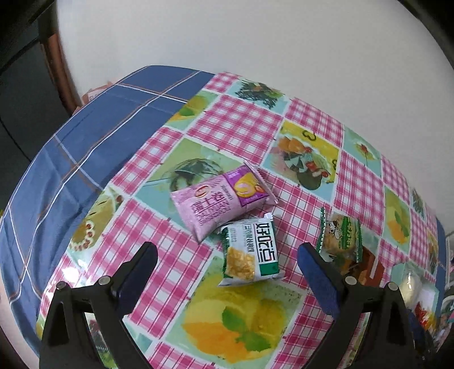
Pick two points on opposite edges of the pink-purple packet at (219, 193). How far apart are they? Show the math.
Real size ≈ 5.0 cm
Opposite edges: (211, 177), (233, 219)
Size in the image = sqrt((233 - 211)^2 + (219 - 177)^2) = 47 px
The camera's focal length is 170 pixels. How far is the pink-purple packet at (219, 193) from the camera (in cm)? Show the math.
Distance from the camera = focal length * real size / size in the image = 170 * 5.0 / 47 = 18.1 cm
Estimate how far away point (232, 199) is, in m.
0.17
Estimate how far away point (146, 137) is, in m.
0.25
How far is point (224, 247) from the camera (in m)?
0.16
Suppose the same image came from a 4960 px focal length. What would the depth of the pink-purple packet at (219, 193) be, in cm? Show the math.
Distance from the camera = focal length * real size / size in the image = 4960 * 5.0 / 47 = 527.7 cm
